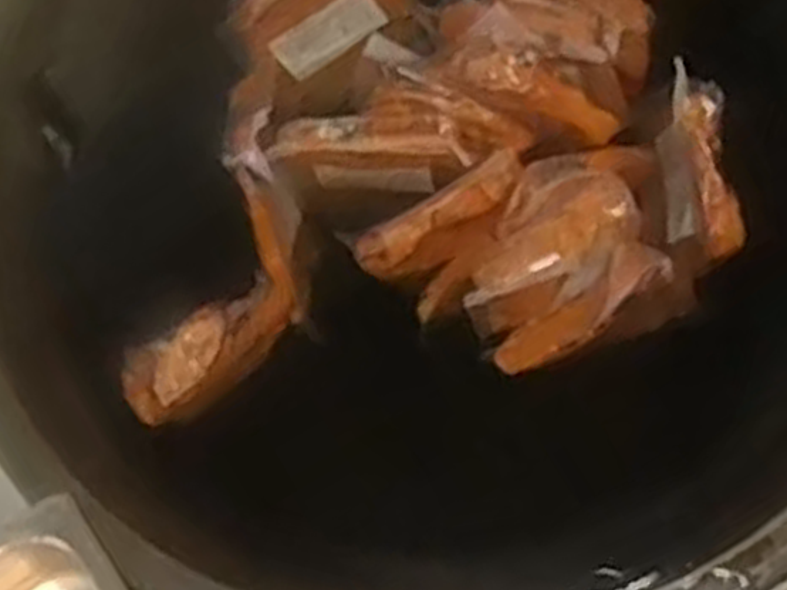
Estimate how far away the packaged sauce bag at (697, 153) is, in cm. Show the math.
Endpoints: (676, 62), (711, 266)
True size ≈ 15.8 cm
Size in the image = √((711 − 676)² + (266 − 62)²) = 207 px
Focal length ≈ 1120 px
Distance from the camera = focal length × true size / size in the image = 1120 × 15.8 / 207 = 85.5 cm
